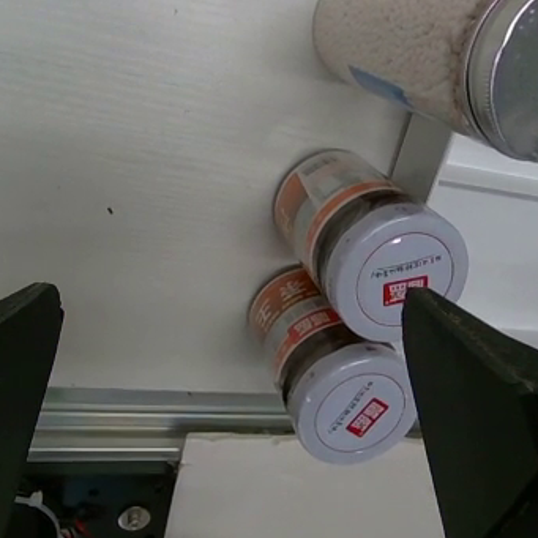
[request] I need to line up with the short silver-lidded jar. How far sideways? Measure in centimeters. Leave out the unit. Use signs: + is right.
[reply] 8.5
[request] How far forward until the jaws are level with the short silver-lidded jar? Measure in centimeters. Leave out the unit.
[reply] 6.6
